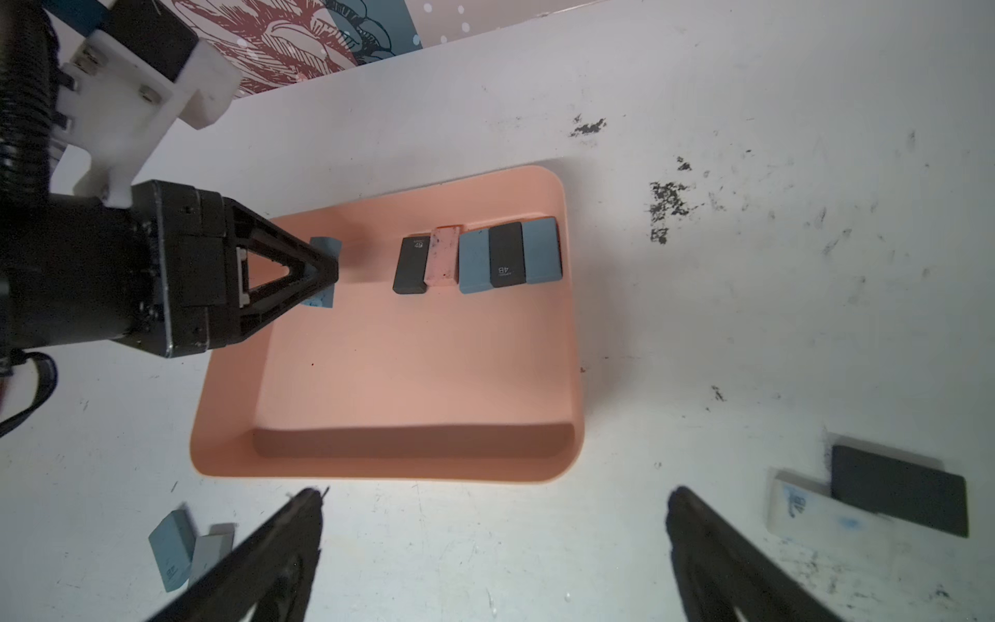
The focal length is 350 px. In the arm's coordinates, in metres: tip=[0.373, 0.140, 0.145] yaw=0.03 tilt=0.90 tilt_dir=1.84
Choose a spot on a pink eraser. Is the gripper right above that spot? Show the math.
Pink eraser: at (443, 247)
Spot straight below the gripper: (558, 485)
Offset right in the image ~ -0.076 m
Offset up in the image ~ 0.157 m
Image right, in the arm's axes = (cos(yaw), sin(yaw)) = (cos(0.03), sin(0.03)) = (1.000, 0.030)
Image up, in the arm's axes = (-sin(yaw), cos(yaw)) = (-0.030, 1.000)
Move = offset right * image right + offset up * image up = -0.076 * (1.000, 0.030) + 0.157 * (-0.030, 1.000) = (-0.081, 0.155) m
Target = tip + move = (0.373, 0.140) + (-0.081, 0.155) = (0.292, 0.295) m
Distance to move = sqrt((-0.081)**2 + 0.155**2) = 0.175 m
Lined up (within 0.02 m)? 0.175 >= 0.02, so no
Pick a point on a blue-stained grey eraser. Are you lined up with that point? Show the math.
Blue-stained grey eraser: at (544, 268)
Spot straight below the gripper: (558, 485)
Offset right in the image ~ 0.002 m
Offset up in the image ~ 0.129 m
Image right, in the arm's axes = (cos(yaw), sin(yaw)) = (cos(0.03), sin(0.03)) = (1.000, 0.030)
Image up, in the arm's axes = (-sin(yaw), cos(yaw)) = (-0.030, 1.000)
Move = offset right * image right + offset up * image up = 0.002 * (1.000, 0.030) + 0.129 * (-0.030, 1.000) = (-0.002, 0.129) m
Target = tip + move = (0.373, 0.140) + (-0.002, 0.129) = (0.371, 0.269) m
Distance to move = sqrt((-0.002)**2 + 0.129**2) = 0.129 m
Lined up (within 0.02 m)? 0.129 >= 0.02, so no
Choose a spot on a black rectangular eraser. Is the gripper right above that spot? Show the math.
Black rectangular eraser: at (506, 234)
Spot straight below the gripper: (558, 485)
Offset right in the image ~ -0.025 m
Offset up in the image ~ 0.159 m
Image right, in the arm's axes = (cos(yaw), sin(yaw)) = (cos(0.03), sin(0.03)) = (1.000, 0.030)
Image up, in the arm's axes = (-sin(yaw), cos(yaw)) = (-0.030, 1.000)
Move = offset right * image right + offset up * image up = -0.025 * (1.000, 0.030) + 0.159 * (-0.030, 1.000) = (-0.030, 0.158) m
Target = tip + move = (0.373, 0.140) + (-0.030, 0.158) = (0.343, 0.298) m
Distance to move = sqrt((-0.030)**2 + 0.158**2) = 0.161 m
Lined up (within 0.02 m)? 0.161 >= 0.02, so no
